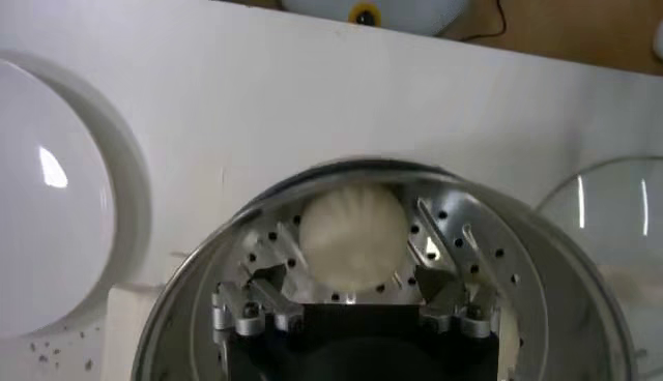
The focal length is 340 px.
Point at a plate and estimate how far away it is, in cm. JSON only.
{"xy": [56, 196], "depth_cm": 38.8}
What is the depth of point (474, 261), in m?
0.258
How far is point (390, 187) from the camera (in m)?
0.243
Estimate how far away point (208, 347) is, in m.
0.267
